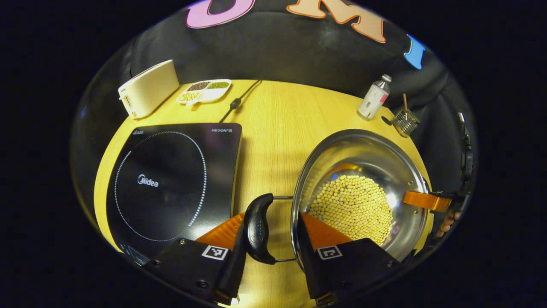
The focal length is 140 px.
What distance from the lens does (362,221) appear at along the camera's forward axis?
0.526ft

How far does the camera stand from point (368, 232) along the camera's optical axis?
0.146 meters

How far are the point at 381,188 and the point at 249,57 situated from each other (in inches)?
21.47

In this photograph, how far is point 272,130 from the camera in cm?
27.3

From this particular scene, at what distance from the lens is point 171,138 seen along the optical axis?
17.4 cm

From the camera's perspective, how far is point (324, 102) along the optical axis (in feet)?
1.226

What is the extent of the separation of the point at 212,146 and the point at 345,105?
43.0 centimetres

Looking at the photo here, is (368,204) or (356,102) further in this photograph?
(356,102)

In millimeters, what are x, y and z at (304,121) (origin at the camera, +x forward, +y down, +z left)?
(303, -92, -71)

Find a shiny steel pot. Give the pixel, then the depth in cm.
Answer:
(363, 162), 19.5 cm

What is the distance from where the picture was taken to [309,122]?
0.301 m

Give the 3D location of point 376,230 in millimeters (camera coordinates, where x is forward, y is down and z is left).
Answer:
(146, 142, -172)

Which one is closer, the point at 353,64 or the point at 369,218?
the point at 369,218

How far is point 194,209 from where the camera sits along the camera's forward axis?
12.6cm

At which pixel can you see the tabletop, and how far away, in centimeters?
(273, 128), 27.8 centimeters

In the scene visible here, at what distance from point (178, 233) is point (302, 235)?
0.138 meters

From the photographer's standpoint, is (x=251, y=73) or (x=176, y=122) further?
(x=251, y=73)

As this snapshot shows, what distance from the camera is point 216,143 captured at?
180 mm

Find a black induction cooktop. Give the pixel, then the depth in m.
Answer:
[171, 184], 0.136 m
